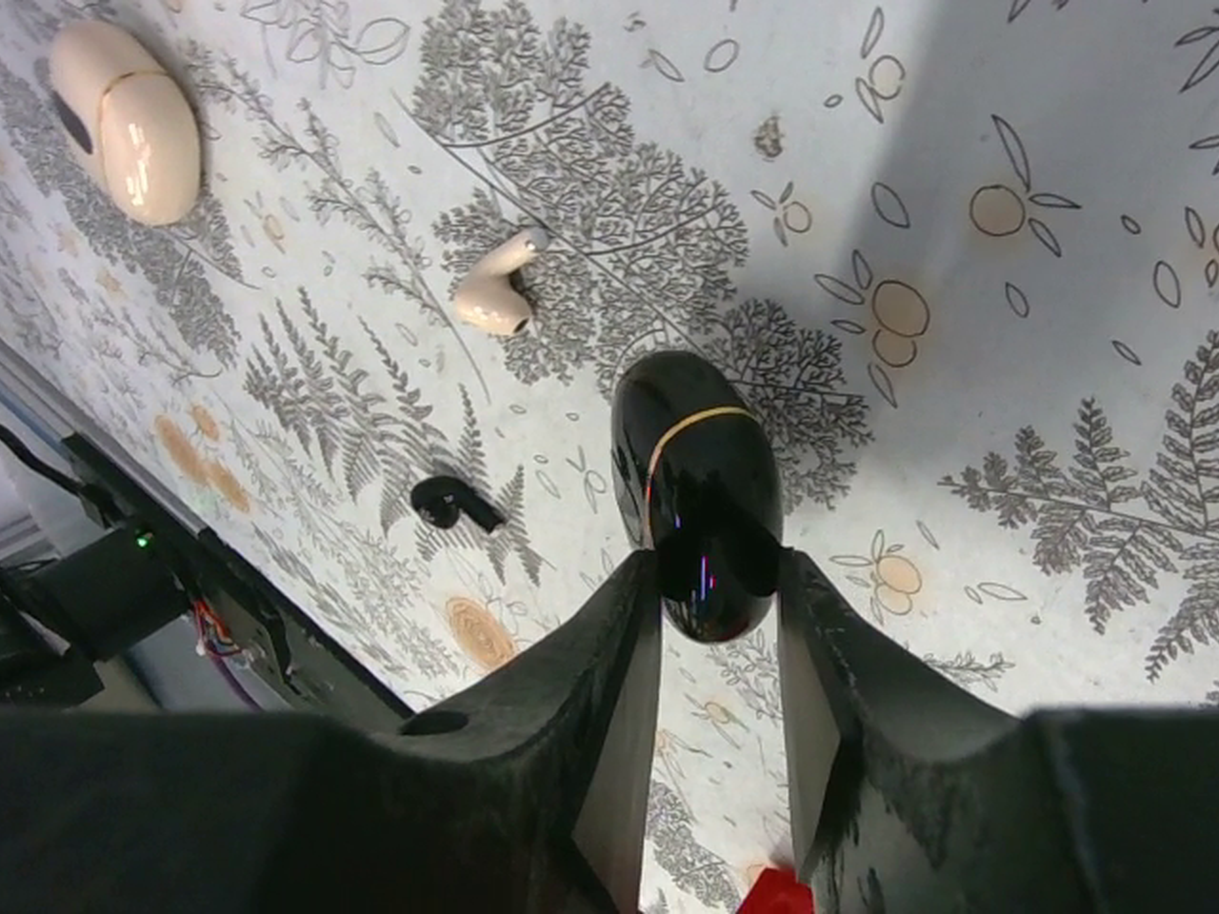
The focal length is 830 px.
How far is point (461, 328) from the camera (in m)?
0.221
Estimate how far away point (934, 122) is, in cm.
12.5
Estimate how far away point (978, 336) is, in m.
0.138
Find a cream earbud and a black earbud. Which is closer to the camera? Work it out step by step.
Cream earbud: pixel (488, 305), depth ≈ 19.2 cm
Black earbud: pixel (444, 496), depth ≈ 25.7 cm
Depths: 19.2 < 25.7
Answer: cream earbud
